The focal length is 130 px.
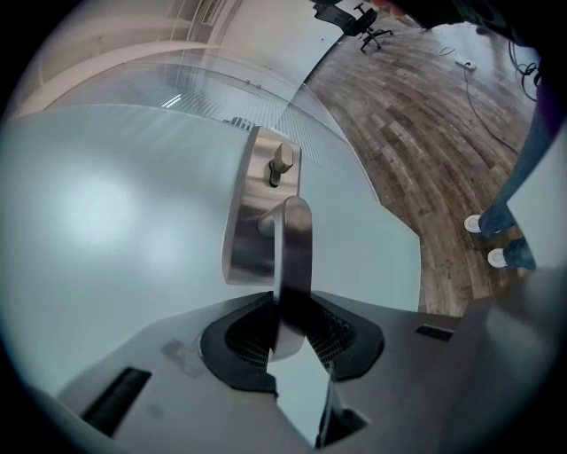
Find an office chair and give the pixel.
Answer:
(361, 20)

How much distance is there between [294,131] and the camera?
736 millimetres

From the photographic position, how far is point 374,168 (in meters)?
1.030

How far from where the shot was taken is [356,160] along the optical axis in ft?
3.726

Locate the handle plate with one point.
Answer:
(256,204)

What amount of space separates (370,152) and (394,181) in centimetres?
42.0

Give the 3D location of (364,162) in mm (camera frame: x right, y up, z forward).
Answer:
(780, 639, 1129)

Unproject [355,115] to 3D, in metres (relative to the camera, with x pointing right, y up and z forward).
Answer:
(0.877, 1.392, 1.263)

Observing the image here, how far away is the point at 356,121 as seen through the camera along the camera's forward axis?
49.25 inches

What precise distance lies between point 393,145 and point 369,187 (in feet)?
1.487

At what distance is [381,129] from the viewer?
969 mm

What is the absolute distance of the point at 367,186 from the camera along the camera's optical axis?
979 millimetres

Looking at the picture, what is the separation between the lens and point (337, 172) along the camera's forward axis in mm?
767

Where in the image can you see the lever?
(295,249)

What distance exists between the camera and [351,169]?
935mm
